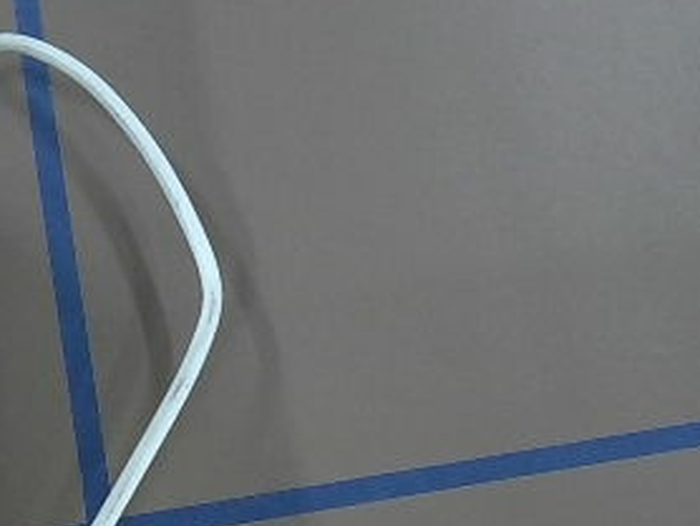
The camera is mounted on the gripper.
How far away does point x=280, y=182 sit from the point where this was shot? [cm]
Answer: about 48.0cm
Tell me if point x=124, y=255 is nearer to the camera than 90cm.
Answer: yes
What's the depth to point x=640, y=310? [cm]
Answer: about 48.1cm
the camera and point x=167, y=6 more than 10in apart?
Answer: yes
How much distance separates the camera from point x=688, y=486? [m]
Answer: about 0.454m
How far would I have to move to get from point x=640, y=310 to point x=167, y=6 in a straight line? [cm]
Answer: about 23.4cm
